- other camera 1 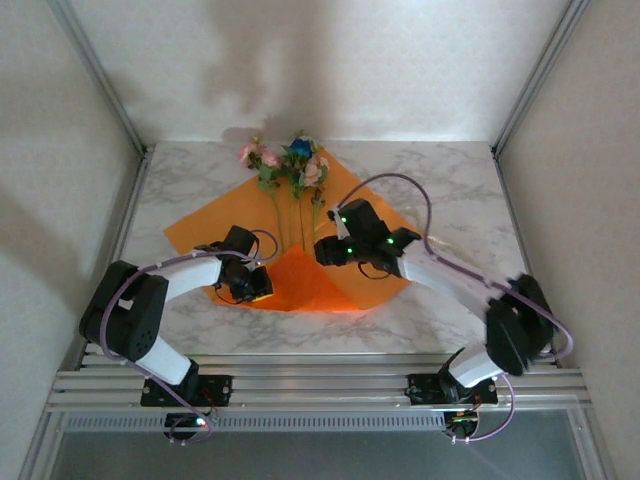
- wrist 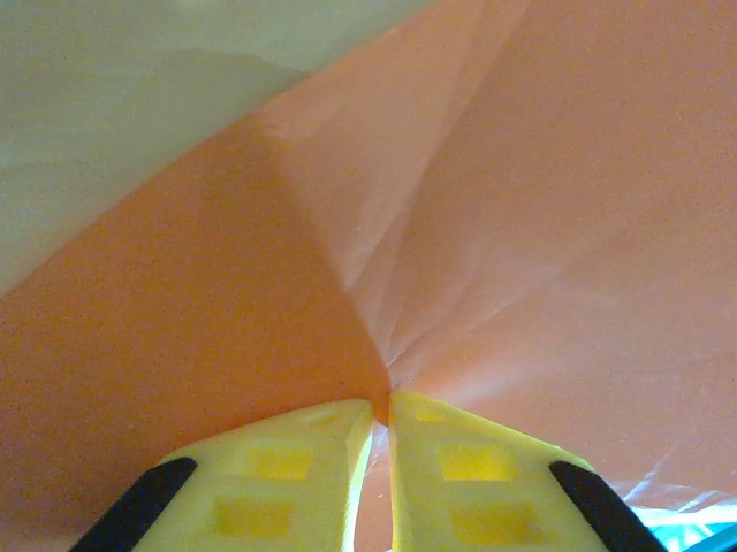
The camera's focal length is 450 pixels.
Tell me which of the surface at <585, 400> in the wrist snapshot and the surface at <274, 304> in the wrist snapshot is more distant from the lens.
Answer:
The surface at <585, 400> in the wrist snapshot.
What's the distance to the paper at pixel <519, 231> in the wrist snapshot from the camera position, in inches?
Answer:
3.3 inches.
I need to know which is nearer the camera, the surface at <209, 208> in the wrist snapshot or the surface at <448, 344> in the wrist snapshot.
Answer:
The surface at <209, 208> in the wrist snapshot.
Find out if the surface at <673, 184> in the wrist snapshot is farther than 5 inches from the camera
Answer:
No.
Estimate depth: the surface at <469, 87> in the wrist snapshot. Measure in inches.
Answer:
2.4 inches.
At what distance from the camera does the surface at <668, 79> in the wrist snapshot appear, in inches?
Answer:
3.0 inches.
